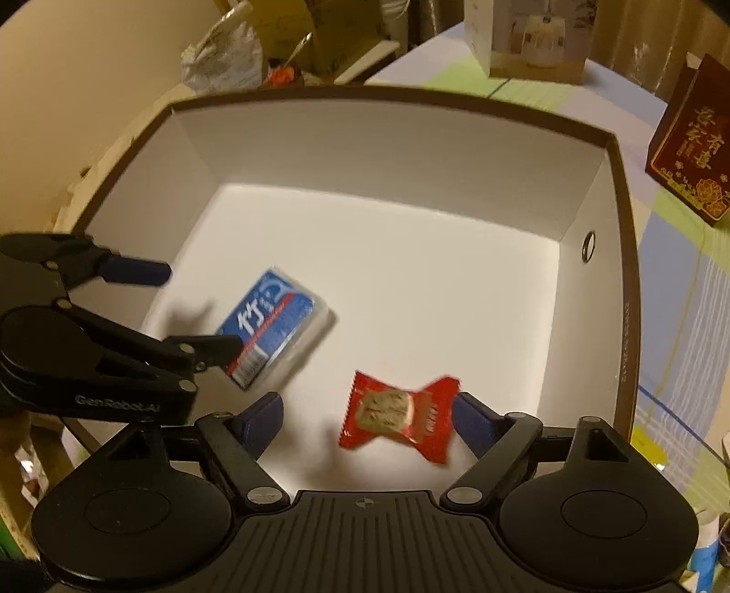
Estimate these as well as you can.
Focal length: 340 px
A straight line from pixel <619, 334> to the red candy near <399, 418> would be twelve centimetres long.
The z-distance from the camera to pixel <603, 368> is twelve centimetres.
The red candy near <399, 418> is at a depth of nineteen centimetres.
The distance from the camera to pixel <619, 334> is eleven centimetres.
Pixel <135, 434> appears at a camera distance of seven centimetres.
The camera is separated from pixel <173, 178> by twenty-six centimetres.
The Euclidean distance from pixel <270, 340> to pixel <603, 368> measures nineteen centimetres.
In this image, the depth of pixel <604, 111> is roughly twenty-eight centimetres.
